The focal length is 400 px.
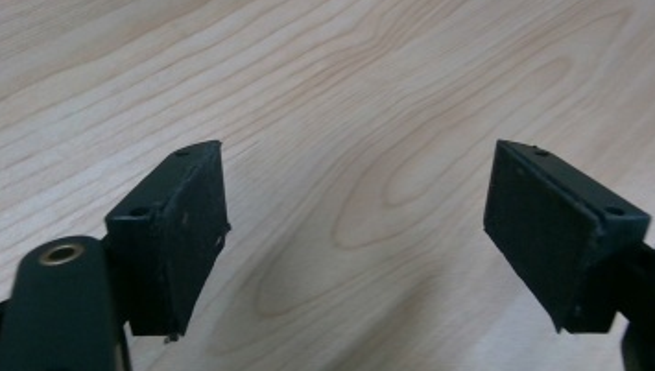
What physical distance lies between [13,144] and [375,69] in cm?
12.9

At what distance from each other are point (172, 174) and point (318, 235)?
0.052m

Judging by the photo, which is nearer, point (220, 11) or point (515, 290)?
point (515, 290)

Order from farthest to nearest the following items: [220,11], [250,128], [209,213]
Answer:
[220,11] > [250,128] > [209,213]

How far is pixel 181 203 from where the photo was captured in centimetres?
7.9

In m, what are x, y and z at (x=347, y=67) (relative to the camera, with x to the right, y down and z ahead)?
(0.008, -0.046, 0.154)

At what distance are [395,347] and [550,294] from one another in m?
0.046

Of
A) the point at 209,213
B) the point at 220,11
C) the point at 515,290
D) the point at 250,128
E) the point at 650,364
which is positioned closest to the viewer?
the point at 650,364

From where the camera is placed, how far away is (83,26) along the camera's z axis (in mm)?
156

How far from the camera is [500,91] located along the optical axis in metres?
0.153

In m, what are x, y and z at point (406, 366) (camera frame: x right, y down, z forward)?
(0.021, 0.049, 0.109)

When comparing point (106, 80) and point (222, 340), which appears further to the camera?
point (106, 80)

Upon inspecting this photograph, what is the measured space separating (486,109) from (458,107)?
11 millimetres

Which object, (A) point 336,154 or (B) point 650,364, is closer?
(B) point 650,364

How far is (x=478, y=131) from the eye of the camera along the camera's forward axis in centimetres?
14.4

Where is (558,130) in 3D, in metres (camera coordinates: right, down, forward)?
(0.086, -0.021, 0.147)

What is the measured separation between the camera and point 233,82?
0.486 ft

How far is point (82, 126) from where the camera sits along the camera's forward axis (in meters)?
0.136

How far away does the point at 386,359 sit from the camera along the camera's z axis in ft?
0.359

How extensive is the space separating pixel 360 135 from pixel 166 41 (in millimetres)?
85

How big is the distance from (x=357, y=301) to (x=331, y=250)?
0.017 meters

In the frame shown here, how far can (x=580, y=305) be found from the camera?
0.075 metres

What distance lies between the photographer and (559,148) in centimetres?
14.3
